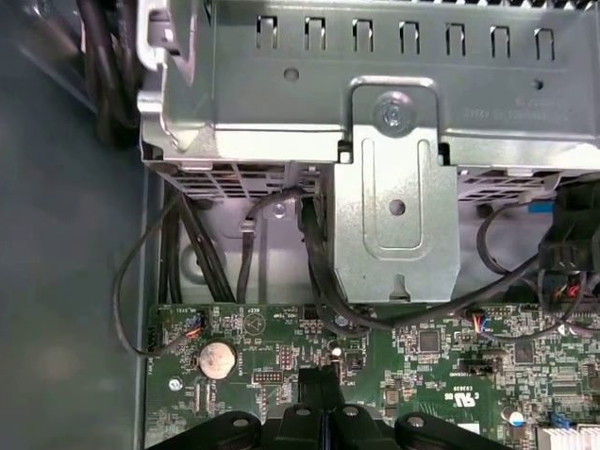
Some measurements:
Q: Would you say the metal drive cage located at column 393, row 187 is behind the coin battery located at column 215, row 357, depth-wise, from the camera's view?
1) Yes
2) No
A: 2) No
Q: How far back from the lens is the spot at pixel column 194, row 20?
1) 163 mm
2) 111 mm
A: 2) 111 mm
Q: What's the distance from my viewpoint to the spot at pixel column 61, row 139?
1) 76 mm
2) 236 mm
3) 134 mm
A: 3) 134 mm
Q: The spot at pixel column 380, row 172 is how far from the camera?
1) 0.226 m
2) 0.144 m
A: 2) 0.144 m
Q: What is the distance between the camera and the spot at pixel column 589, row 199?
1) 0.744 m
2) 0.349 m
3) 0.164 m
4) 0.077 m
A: 3) 0.164 m
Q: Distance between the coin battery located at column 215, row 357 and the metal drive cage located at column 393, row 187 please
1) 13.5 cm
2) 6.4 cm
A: 1) 13.5 cm
